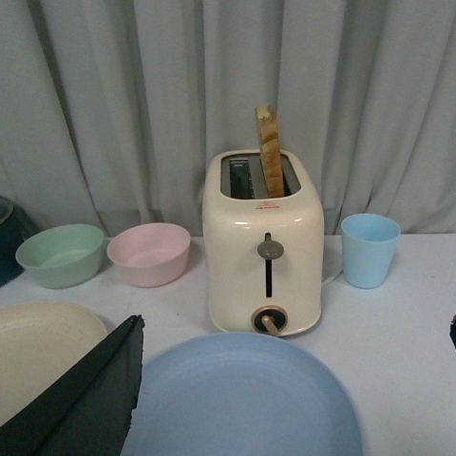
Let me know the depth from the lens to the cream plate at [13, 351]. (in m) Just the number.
0.422
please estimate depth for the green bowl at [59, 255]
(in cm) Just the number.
58.0
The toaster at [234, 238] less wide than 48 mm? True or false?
False.
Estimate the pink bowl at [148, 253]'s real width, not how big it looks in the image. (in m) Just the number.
0.107
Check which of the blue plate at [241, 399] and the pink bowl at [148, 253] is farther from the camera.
pink bowl
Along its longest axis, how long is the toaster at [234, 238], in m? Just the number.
0.178
